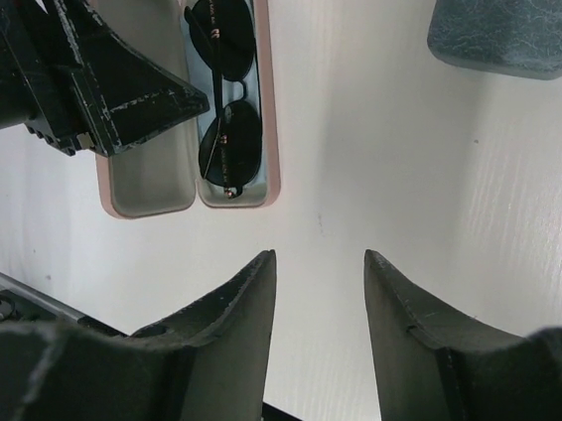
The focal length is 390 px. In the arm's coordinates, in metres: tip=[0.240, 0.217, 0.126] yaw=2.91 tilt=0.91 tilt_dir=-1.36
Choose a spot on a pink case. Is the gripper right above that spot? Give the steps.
Pink case: at (149, 185)
Spot straight below the gripper: (401, 218)
Offset right in the image ~ -0.158 m
Offset up in the image ~ 0.021 m
Image right, in the arm's axes = (cos(yaw), sin(yaw)) = (cos(2.91), sin(2.91)) = (-0.973, 0.230)
Image up, in the arm's axes = (-sin(yaw), cos(yaw)) = (-0.230, -0.973)
Move = offset right * image right + offset up * image up = -0.158 * (-0.973, 0.230) + 0.021 * (-0.230, -0.973) = (0.149, -0.057) m
New position = tip + move = (0.240, 0.217) + (0.149, -0.057) = (0.389, 0.160) m
Distance to move = sqrt(0.149**2 + (-0.057)**2) = 0.160 m
Lined up (within 0.02 m)? 0.160 >= 0.02, so no
